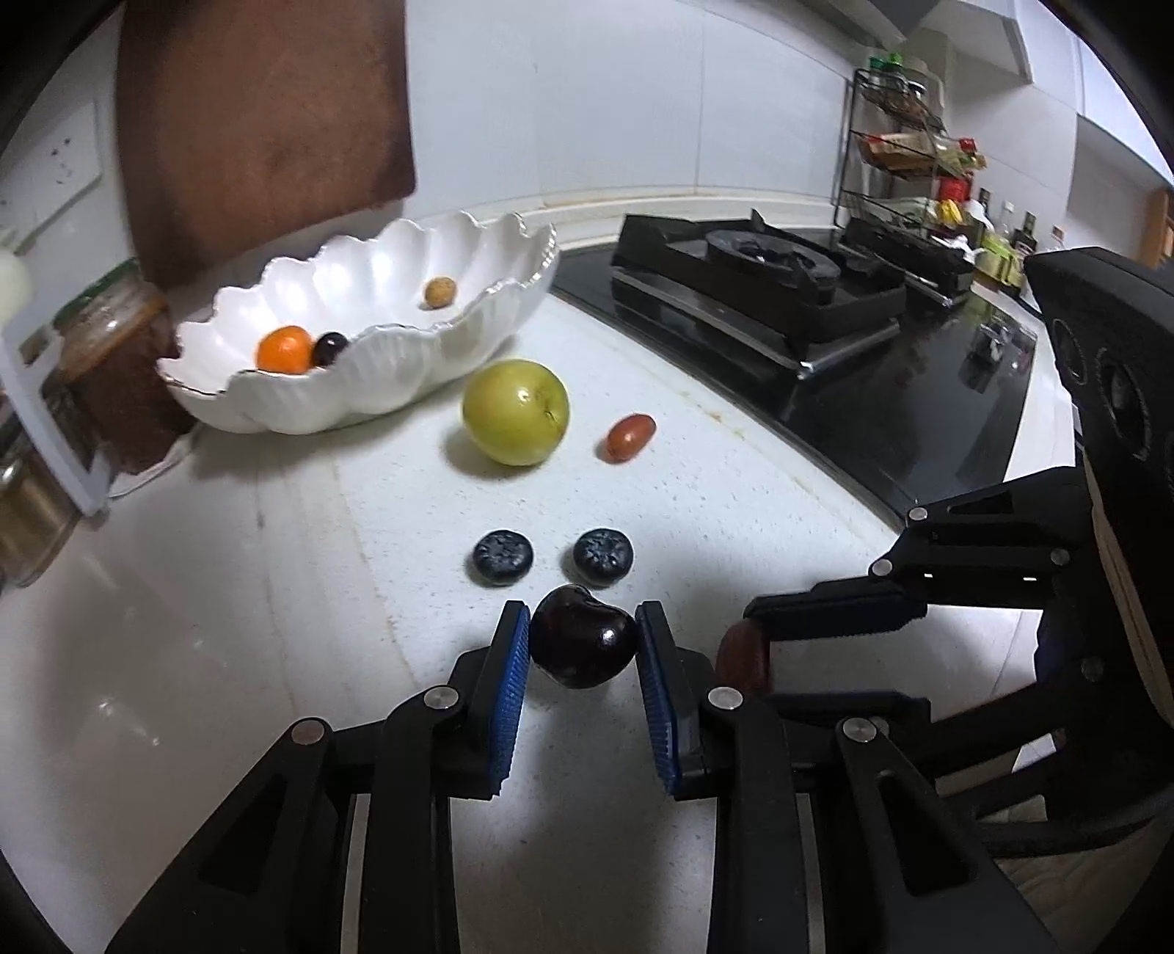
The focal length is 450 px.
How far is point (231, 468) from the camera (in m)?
0.215
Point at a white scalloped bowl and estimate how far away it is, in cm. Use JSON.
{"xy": [382, 382], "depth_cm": 18.7}
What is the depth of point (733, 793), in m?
0.055
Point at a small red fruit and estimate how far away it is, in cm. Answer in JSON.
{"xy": [630, 438], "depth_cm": 20.6}
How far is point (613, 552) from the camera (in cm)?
16.3
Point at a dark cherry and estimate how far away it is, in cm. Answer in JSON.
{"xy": [582, 652], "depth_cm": 10.9}
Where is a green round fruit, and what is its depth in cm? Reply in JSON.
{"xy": [515, 410], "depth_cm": 18.1}
